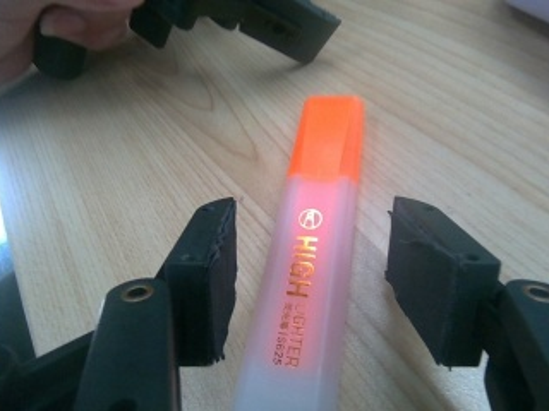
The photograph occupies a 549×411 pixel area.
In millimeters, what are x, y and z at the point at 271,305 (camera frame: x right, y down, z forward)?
(-1, 27, 100)

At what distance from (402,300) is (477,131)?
0.251 feet

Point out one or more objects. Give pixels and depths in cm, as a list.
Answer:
- orange highlighter (314, 264): 10.4 cm

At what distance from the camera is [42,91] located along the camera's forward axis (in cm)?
20.6

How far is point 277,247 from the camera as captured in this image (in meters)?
0.110

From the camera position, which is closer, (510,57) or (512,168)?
(512,168)

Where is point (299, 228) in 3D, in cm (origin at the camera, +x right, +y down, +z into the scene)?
(0.7, 0.7, 11.1)

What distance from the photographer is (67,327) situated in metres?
0.123

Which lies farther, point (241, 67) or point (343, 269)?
point (241, 67)

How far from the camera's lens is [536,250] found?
0.355 ft

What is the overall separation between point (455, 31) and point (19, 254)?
20.9 cm

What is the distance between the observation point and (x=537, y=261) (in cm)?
10.7

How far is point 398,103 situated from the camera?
152mm

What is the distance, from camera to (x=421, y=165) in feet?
0.436

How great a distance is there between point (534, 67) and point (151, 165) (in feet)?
0.535

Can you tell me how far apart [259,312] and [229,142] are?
0.080m

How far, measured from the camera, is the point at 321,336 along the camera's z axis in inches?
3.69

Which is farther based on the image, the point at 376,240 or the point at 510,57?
the point at 510,57
